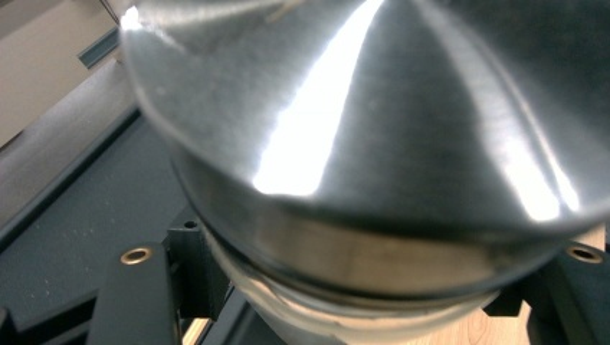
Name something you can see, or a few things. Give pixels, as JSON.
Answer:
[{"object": "metal lid", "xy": [360, 122]}]

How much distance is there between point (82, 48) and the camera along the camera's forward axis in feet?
4.592
